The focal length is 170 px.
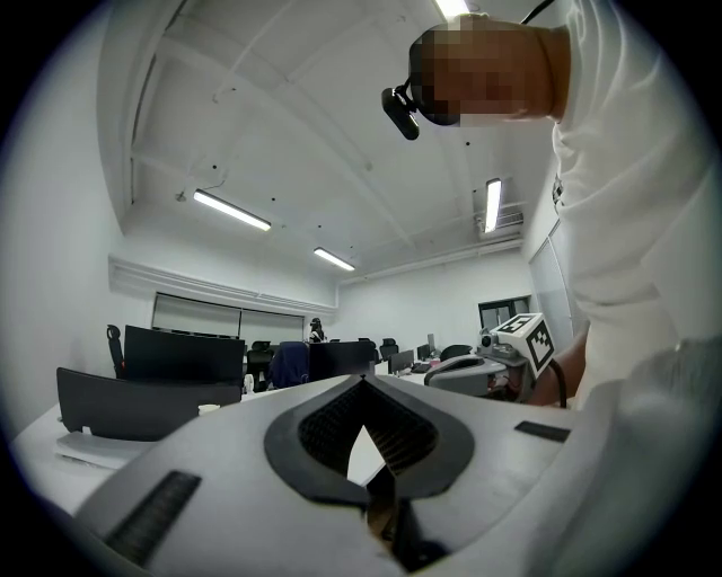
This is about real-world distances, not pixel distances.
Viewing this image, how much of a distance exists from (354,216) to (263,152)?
183.5 cm

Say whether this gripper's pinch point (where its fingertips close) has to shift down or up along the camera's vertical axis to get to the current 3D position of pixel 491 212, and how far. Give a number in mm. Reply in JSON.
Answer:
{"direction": "up", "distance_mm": 1124}

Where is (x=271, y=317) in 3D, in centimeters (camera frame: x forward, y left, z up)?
(384.9, 221.7, -72.8)

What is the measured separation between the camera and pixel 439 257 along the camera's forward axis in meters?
3.434

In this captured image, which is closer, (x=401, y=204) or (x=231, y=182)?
(x=231, y=182)

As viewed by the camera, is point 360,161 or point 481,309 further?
point 481,309

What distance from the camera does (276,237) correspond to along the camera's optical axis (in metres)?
3.311

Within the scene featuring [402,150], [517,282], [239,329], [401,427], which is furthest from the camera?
[239,329]

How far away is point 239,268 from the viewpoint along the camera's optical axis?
300.0 cm

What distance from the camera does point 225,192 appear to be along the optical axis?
2070mm

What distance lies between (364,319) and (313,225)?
2550 mm

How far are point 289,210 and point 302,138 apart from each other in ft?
4.354

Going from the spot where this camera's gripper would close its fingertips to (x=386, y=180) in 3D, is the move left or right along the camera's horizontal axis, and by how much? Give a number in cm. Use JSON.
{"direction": "right", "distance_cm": 37.6}

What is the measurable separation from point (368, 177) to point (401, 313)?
2866 millimetres

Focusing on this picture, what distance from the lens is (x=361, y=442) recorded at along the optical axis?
0.622 m

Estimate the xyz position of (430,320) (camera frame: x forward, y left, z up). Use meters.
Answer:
(3.462, -1.485, -0.711)

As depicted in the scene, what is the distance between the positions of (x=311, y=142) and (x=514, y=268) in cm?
416.9

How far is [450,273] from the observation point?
3.478 m

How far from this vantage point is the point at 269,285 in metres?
3.481

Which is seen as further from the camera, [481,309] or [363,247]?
[363,247]

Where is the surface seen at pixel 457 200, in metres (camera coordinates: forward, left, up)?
(2.637, -1.745, 1.601)

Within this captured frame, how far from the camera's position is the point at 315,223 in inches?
122.89

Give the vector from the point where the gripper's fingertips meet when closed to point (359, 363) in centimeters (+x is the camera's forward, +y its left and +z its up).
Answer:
(104.3, 2.3, -49.1)

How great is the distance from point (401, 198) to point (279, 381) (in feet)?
10.204

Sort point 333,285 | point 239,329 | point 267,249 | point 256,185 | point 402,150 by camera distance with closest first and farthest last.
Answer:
point 402,150 → point 256,185 → point 239,329 → point 267,249 → point 333,285

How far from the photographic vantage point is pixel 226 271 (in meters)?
2.763

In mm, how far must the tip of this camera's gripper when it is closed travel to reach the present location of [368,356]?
1258
